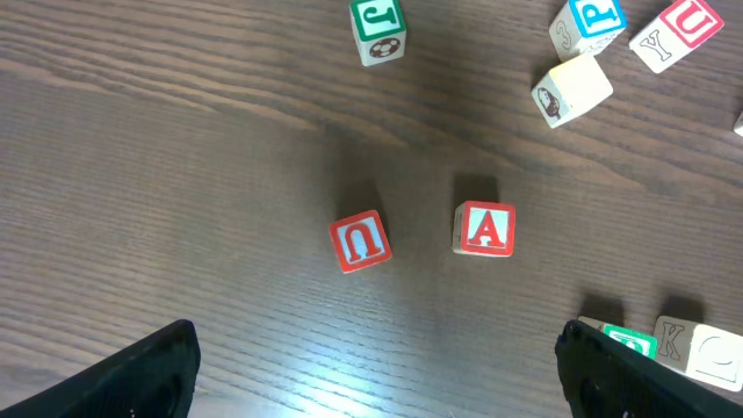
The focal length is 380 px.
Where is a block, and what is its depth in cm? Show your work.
Position in the image: (356, 231)
Edges: (334, 250), (385, 233)
Apparent span = √((385 − 334)² + (250 − 233)²) = 54 px
True span ≈ 3.1 cm
Distance from the camera = focal length × true span ÷ apparent span = 380 × 3.1 ÷ 54 = 21.8 cm
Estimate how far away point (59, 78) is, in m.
0.27
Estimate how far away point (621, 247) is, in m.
0.24
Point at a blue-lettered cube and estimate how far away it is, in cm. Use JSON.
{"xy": [589, 23], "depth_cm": 23.2}
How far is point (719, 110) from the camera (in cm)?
25.5
